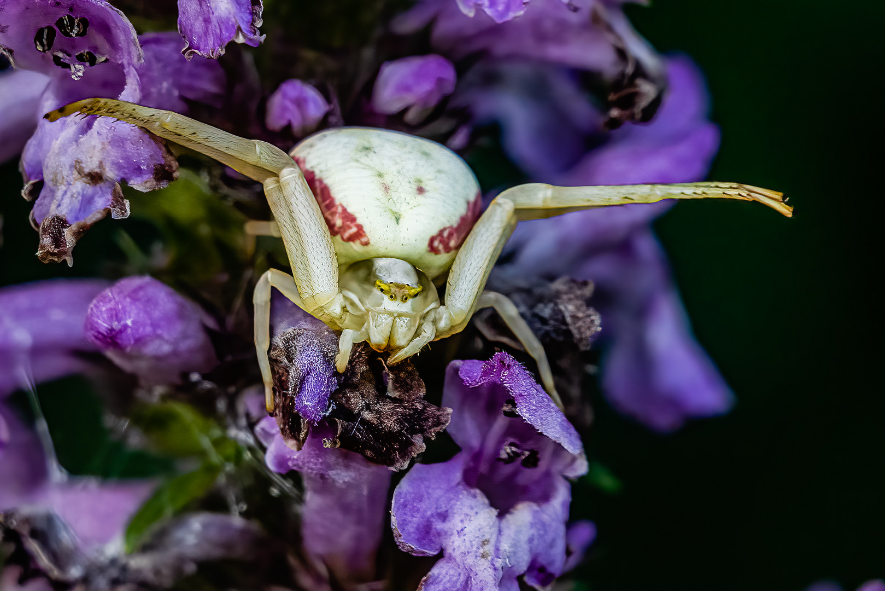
The distance between the lens and pixel (503, 133) is 2 inches.
In the real scene, pixel (503, 133) and pixel (11, 501) are separated by 1 inch, point to point.
